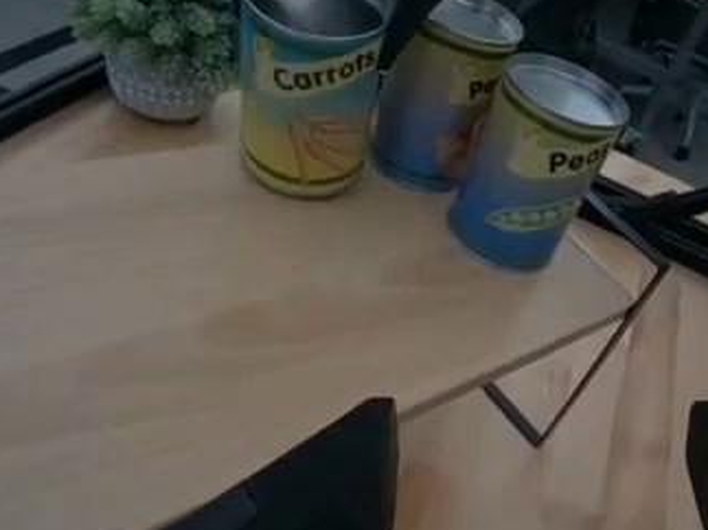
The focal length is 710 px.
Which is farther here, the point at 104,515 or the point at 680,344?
the point at 680,344

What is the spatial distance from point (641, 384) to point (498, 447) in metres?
0.166

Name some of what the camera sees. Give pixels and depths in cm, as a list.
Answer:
- blue can (441, 90): 38.9 cm
- green-and-blue can (533, 160): 34.8 cm

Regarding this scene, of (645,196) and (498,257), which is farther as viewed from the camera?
(645,196)

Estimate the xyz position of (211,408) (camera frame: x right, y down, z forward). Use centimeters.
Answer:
(-5.3, 5.5, 28.2)

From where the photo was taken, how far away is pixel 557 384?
0.540 metres

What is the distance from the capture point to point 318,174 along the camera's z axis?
37.7cm

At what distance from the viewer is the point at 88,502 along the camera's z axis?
0.245 meters

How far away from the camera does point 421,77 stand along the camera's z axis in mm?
391

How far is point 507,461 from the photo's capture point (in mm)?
475

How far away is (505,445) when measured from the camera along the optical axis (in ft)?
1.591

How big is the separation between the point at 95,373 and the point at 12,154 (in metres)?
0.367

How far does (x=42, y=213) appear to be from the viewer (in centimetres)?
34.3

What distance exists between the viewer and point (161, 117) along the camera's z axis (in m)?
0.661

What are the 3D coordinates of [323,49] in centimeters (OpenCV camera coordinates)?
(-1.1, -9.2, 31.9)

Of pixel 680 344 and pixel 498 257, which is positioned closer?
pixel 498 257

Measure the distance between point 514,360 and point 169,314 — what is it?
157 mm

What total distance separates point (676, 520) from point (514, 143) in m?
0.307
